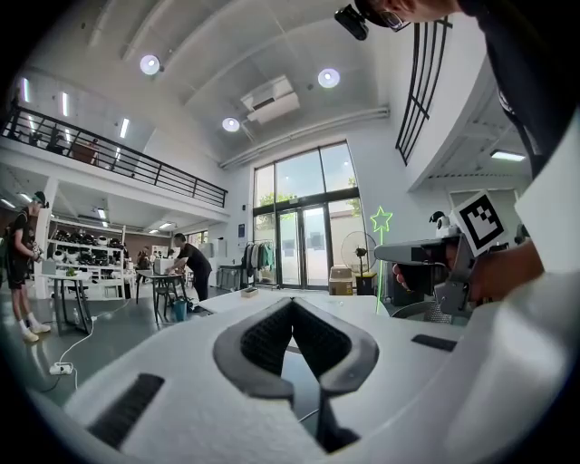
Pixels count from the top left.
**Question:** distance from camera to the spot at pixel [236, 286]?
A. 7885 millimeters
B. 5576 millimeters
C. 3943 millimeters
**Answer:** C. 3943 millimeters

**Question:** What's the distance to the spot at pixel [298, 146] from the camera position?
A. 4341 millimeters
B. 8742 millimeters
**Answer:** A. 4341 millimeters

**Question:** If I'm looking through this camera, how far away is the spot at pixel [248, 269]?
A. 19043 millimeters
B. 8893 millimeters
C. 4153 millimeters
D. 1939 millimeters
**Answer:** C. 4153 millimeters

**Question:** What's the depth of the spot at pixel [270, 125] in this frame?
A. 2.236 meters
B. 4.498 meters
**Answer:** B. 4.498 meters

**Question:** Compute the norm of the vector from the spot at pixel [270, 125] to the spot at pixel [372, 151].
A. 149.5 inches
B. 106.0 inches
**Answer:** A. 149.5 inches

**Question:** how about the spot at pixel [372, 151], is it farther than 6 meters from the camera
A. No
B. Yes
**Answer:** A. No

